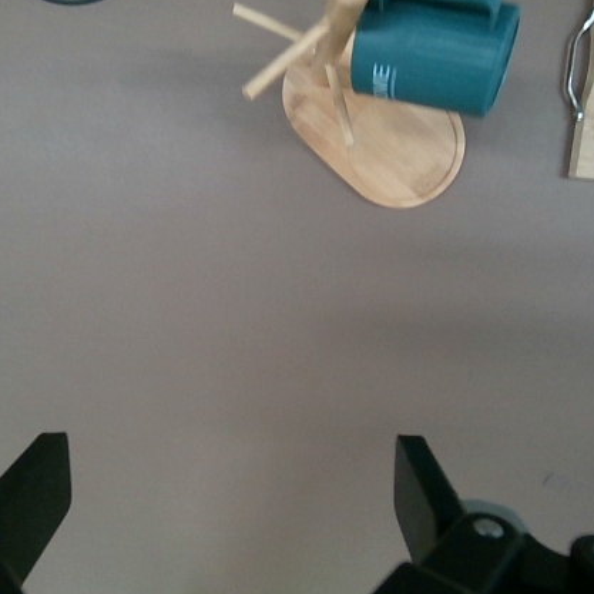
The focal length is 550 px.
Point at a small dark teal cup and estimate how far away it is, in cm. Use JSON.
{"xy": [435, 39], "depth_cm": 36.1}
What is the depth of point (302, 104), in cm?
60.4
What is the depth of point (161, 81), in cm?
61.5
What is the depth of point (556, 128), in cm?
60.7
